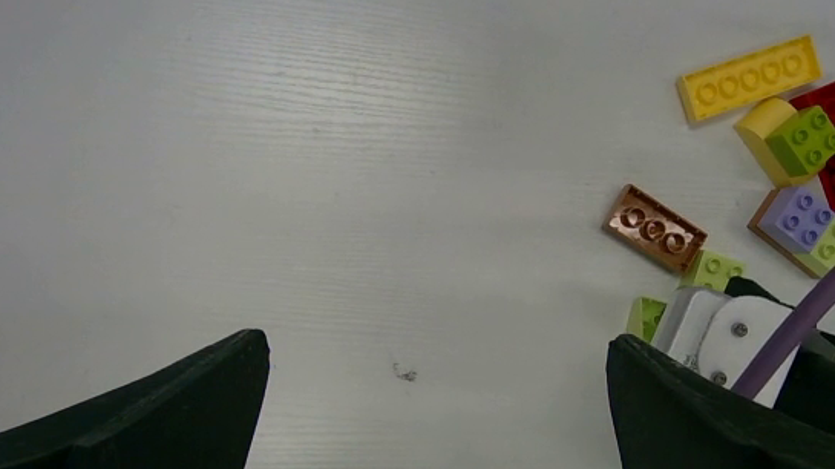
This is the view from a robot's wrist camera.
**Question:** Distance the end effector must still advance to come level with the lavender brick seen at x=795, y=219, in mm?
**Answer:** 185 mm.

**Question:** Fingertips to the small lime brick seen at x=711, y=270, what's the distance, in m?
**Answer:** 0.284 m.

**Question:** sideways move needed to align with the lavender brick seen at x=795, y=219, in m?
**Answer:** Right by 0.220 m.

